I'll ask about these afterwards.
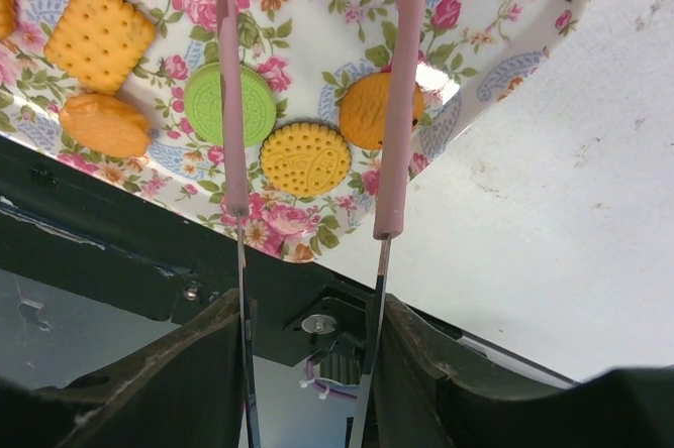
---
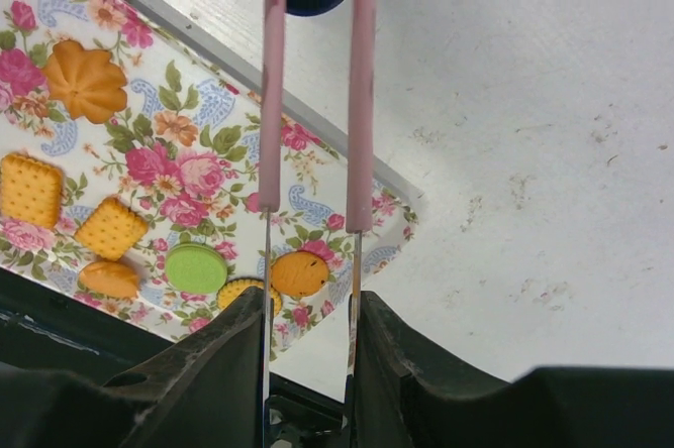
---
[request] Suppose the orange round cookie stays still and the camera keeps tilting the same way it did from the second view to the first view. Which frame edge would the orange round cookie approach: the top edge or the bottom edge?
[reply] the top edge
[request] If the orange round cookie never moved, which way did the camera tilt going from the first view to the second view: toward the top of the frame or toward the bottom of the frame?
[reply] toward the top of the frame
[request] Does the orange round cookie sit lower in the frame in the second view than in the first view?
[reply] yes
